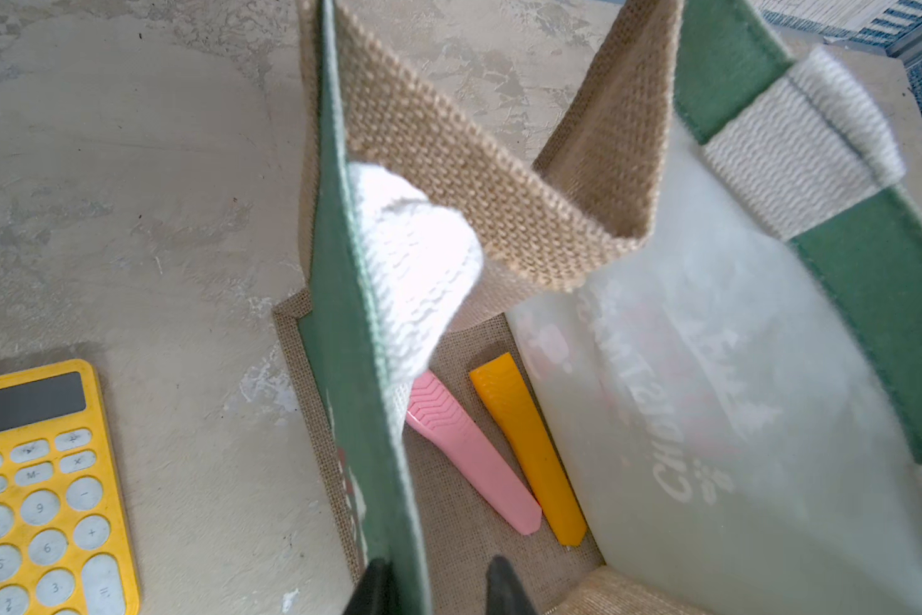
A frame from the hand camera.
Query: How far the fingers are from the pink cutter at (472, 453) in centimetres? Number only.
Result: 19.6
Query: Looking at the gripper, is the yellow cutter at (531, 453) off to its left or its right?
Result: right
Query: From the tips of the fingers, how far is it to the calculator at (15, 525) in centimetres? Number only.
Result: 25.0
Query: How far forward along the gripper's axis does the yellow cutter at (531, 453) sit relative to the gripper's fingertips in centimetres? Number only.
Result: 17.6
